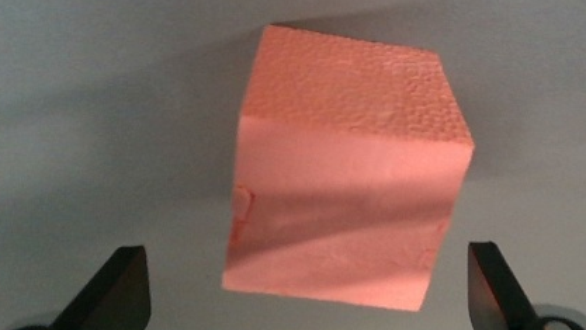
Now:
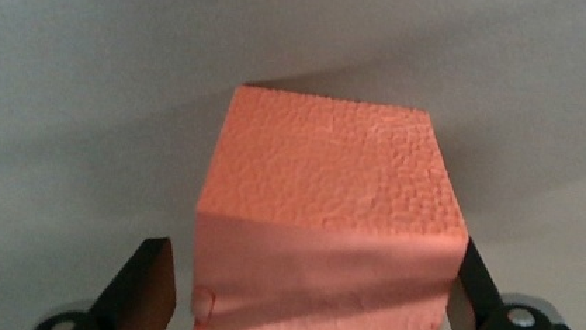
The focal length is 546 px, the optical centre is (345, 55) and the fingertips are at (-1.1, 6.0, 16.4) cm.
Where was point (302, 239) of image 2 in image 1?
[331, 142]
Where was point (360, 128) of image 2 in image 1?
[377, 62]
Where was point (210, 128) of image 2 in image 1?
[240, 63]
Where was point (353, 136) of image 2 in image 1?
[371, 68]
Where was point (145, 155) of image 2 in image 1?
[177, 89]
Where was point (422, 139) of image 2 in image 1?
[432, 73]
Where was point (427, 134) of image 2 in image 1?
[437, 69]
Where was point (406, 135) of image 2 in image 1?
[418, 69]
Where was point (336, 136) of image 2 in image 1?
[356, 68]
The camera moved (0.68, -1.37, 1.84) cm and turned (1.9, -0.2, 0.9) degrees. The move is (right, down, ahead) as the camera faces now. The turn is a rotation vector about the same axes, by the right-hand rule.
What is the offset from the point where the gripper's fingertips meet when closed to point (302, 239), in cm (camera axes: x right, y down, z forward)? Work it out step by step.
Same point in image 1: (331, 142)
Lens distortion: small
With the camera's turn undone = (331, 142) rotated by (-1.9, 0.2, -0.9) degrees = (334, 161)
Disparity in y = 161 - 239 = -78 px
Pixels from centre = 161 - 55 = 106 px
Depth = (focal length × move down - pixels from centre × move ahead) / disparity = (546 × (-1.37) - 106 × 1.84) / (-78) = (-748.02 - 195.04) / (-78) = -943.06 / (-78) = 12.1 cm
Right of the camera = (x - centre x) × depth / focal length = (302 - 345) × 12.1 / 546 = -1.0 cm
Down from the camera = (y - centre y) × depth / focal length = (239 - 55) × 12.1 / 546 = 4.1 cm
From the fingertips = (right, down, depth) - fingertips = (-1.0, 4.1, 12.1) - (-1.1, 6.0, 16.4) = (0.1, -1.9, -4.3) cm
Would the fingertips close on that exact spot? no
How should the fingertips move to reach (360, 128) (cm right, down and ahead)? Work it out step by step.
Same point in image 1: (377, 62)
Lens distortion: small
With the camera's turn undone = (377, 62) rotated by (-1.9, 0.2, -0.9) degrees = (379, 80)
Disparity in y = 80 - 128 = -48 px
Pixels from centre = 80 - 55 = 25 px
Depth = (focal length × move down - pixels from centre × move ahead) / disparity = (546 × (-1.37) - 25 × 1.84) / (-48) = (-748.02 - 46) / (-48) = -794.02 / (-48) = 16.5 cm
Right of the camera = (x - centre x) × depth / focal length = (360 - 345) × 16.5 / 546 = 0.5 cm
Down from the camera = (y - centre y) × depth / focal length = (128 - 55) × 16.5 / 546 = 2.2 cm
From the fingertips = (right, down, depth) - fingertips = (0.5, 2.2, 16.5) - (-1.1, 6.0, 16.4) = (1.6, -3.8, 0.1) cm
Would the fingertips close on that exact spot? no
